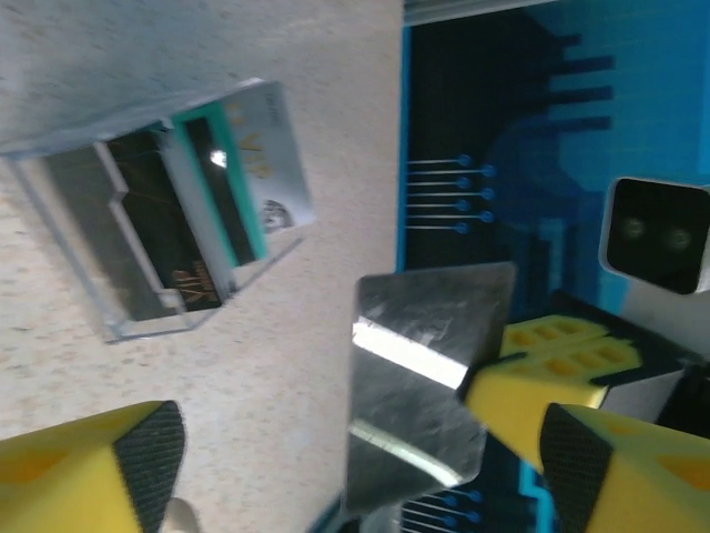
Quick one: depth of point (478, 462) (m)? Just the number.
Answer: 0.156
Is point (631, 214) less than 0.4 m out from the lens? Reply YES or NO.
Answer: YES.
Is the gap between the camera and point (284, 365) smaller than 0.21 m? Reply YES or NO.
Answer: NO.
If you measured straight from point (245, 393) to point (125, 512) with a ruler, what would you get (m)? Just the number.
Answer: 0.281
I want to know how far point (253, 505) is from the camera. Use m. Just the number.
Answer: 0.358
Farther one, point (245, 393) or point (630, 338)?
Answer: point (245, 393)
